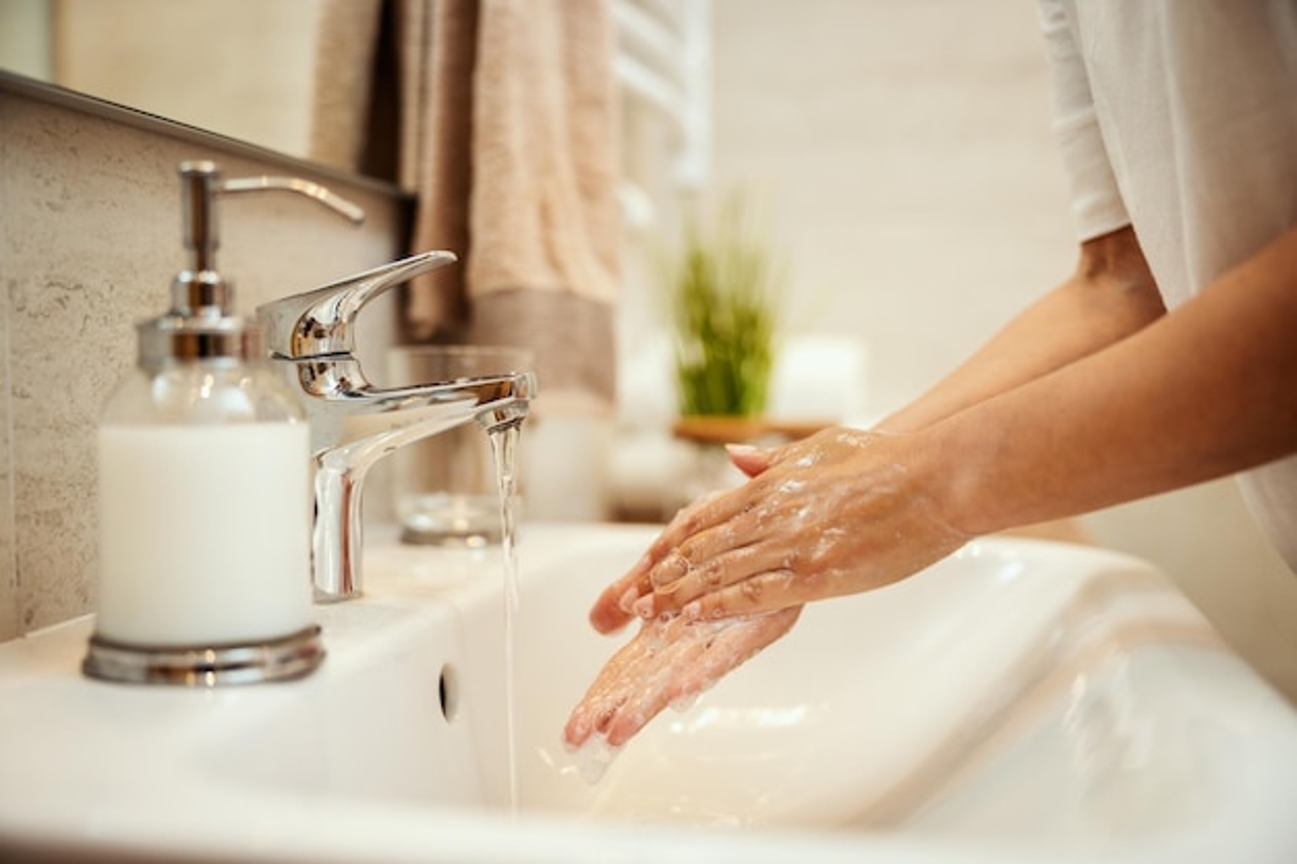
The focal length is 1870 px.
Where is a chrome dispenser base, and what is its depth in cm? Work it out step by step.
Location: (206, 661)
Edge pixels: (81, 666), (324, 655)
Size in the image = sqrt((324 - 81)^2 + (666 - 655)^2) = 243 px
True size ≈ 8.5 cm
Distance from the camera = focal length * true size / size in the image = 1870 * 8.5 / 243 = 65.4 cm
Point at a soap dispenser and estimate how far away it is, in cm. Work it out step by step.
Location: (204, 485)
Edge pixels: (195, 684), (216, 170)
Size in the image = sqrt((216 - 195)^2 + (684 - 170)^2) = 514 px
True size ≈ 17.9 cm
Distance from the camera = focal length * true size / size in the image = 1870 * 17.9 / 514 = 65.1 cm
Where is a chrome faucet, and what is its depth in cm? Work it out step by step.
Location: (365, 407)
Edge pixels: (349, 597), (378, 270)
Size in the image = sqrt((378 - 349)^2 + (597 - 270)^2) = 328 px
True size ≈ 13.5 cm
Distance from the camera = focal length * true size / size in the image = 1870 * 13.5 / 328 = 77.0 cm
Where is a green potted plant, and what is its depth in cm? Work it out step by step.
Location: (724, 320)
Edge pixels: (722, 436), (730, 199)
Size in the image = sqrt((730 - 722)^2 + (436 - 199)^2) = 237 px
True size ≈ 19.9 cm
Distance from the camera = focal length * true size / size in the image = 1870 * 19.9 / 237 = 157.0 cm
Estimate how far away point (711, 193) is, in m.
1.97
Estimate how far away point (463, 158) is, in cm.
107.7
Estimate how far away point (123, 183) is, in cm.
79.1
